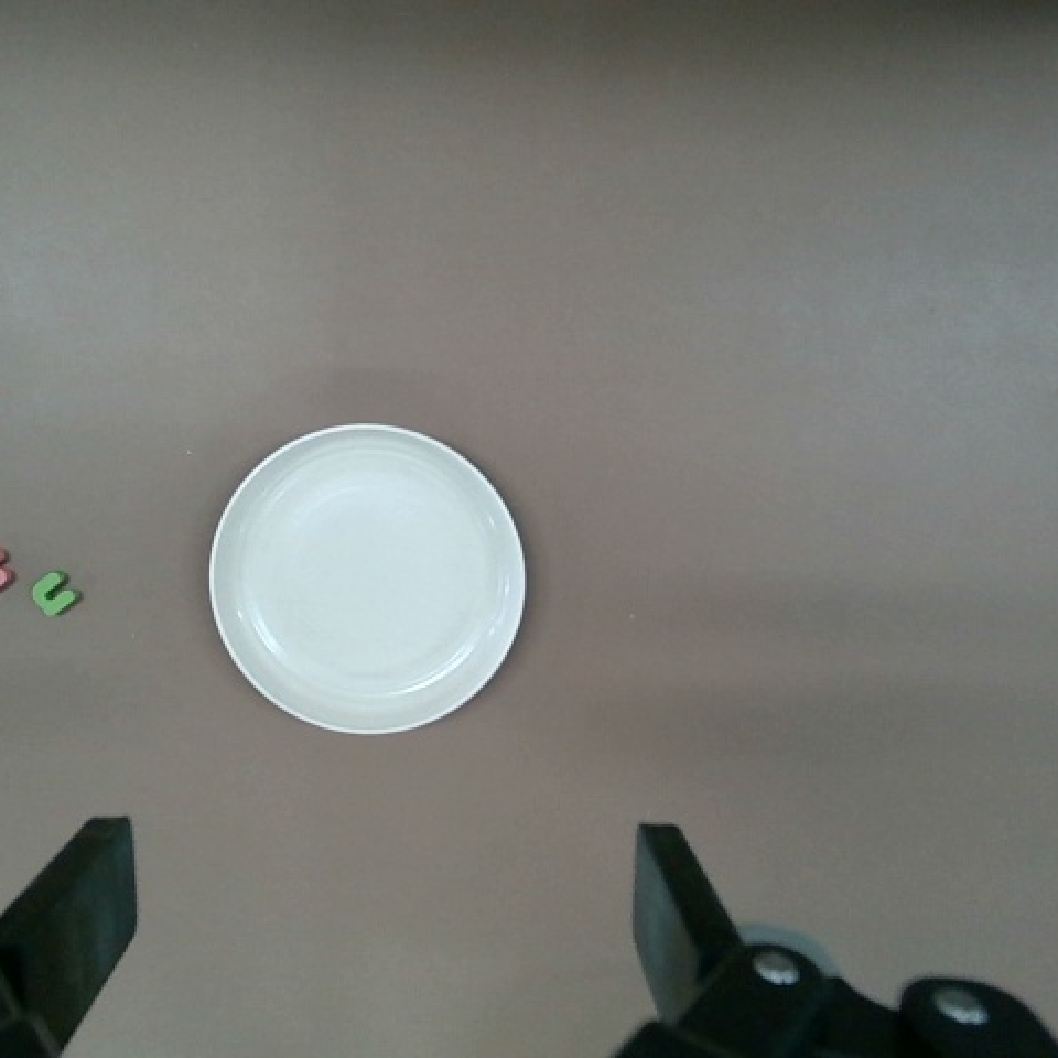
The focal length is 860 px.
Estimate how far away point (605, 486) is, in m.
0.549
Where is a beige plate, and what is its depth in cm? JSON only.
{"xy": [371, 580], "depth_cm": 55.4}
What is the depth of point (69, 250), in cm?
53.4
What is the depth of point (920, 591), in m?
0.556
